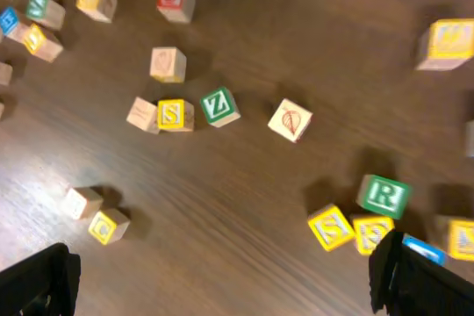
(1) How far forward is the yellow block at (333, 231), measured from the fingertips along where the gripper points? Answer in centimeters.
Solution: About 13.6 centimeters.
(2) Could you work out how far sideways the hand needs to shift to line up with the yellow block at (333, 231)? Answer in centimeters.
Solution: 11.0 centimeters right.
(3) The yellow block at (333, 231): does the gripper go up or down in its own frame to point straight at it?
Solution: Down.
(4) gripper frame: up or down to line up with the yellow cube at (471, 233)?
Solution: Down.
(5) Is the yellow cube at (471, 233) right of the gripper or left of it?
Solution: Right.
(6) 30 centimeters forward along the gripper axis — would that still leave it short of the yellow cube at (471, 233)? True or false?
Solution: False.
